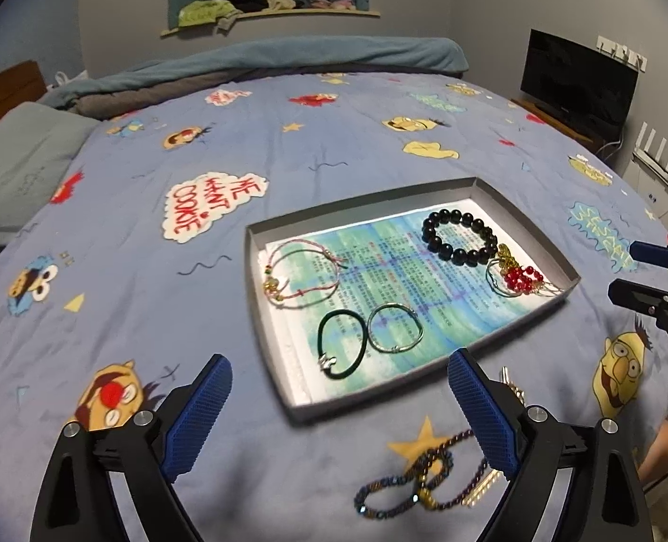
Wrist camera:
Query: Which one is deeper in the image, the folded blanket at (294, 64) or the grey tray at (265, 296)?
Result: The folded blanket.
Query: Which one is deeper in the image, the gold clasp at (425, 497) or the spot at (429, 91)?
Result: The spot at (429, 91).
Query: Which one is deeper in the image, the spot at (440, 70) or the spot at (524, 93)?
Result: The spot at (524, 93).
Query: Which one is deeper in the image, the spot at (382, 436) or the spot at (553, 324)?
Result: The spot at (553, 324).
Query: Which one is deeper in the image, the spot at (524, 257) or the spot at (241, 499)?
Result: The spot at (524, 257).
